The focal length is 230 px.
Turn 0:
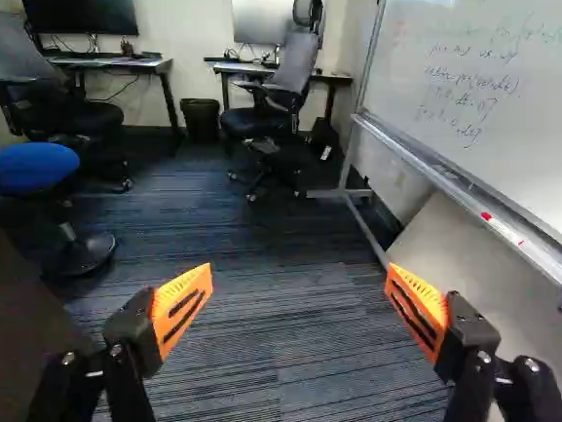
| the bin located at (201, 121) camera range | 2.54 m. |
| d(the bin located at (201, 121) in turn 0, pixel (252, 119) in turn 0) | 1.16 m. |
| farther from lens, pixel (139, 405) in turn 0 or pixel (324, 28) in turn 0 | Pixel (324, 28) in turn 0. |
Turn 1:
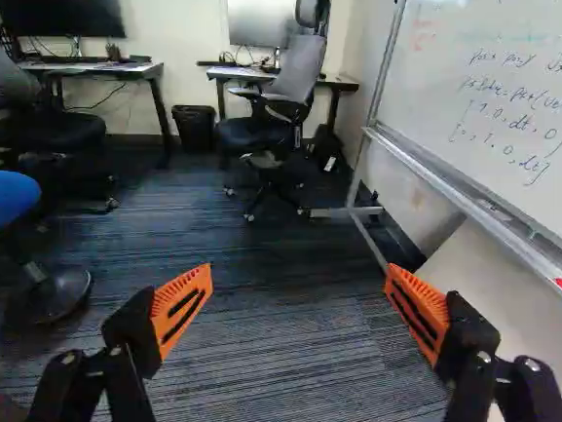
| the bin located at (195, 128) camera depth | 2.35 m. |
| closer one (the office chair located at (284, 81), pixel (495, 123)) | Pixel (495, 123). |
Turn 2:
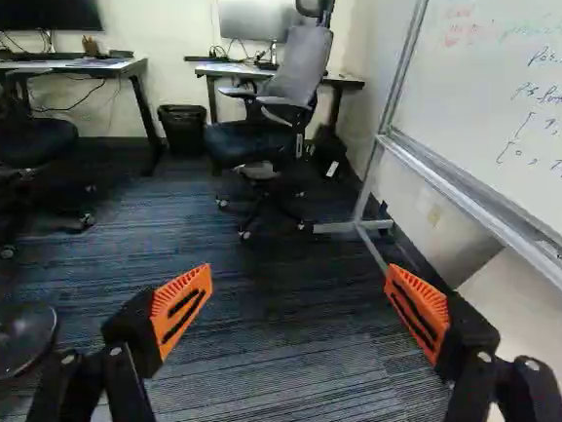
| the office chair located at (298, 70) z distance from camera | 1.16 m. |
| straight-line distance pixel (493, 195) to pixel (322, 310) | 0.82 m. |
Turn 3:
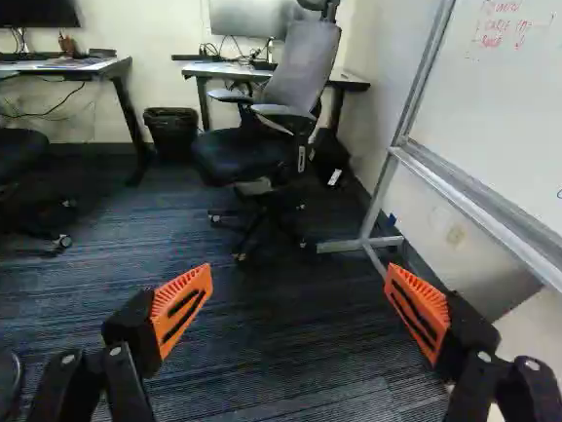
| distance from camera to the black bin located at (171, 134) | 1.96 m. |
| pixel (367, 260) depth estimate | 1.34 m. |
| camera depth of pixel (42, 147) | 1.12 m. |
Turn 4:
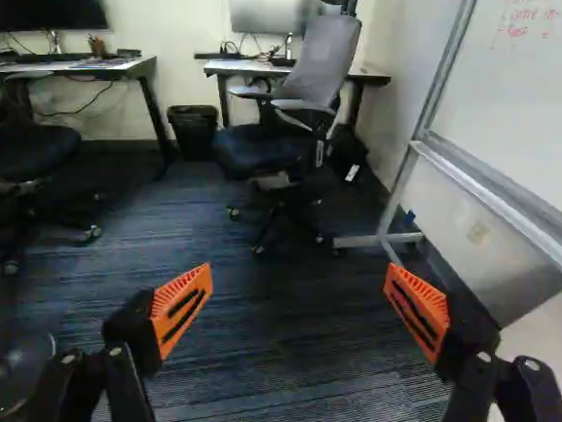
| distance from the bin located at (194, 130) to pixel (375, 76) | 1.47 m. |
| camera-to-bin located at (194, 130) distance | 2.02 m. |
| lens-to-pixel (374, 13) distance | 1.75 m. |
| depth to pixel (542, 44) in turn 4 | 0.48 m. |
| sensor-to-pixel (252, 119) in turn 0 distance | 1.64 m. |
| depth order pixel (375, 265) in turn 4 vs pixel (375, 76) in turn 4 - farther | Pixel (375, 76) in turn 4. |
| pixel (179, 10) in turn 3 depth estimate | 1.63 m. |
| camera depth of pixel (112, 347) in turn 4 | 0.10 m. |
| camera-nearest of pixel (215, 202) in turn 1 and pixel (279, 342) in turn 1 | Pixel (279, 342) in turn 1. |
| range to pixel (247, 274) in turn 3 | 1.23 m. |
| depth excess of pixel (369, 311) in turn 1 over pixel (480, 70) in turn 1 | 0.49 m. |
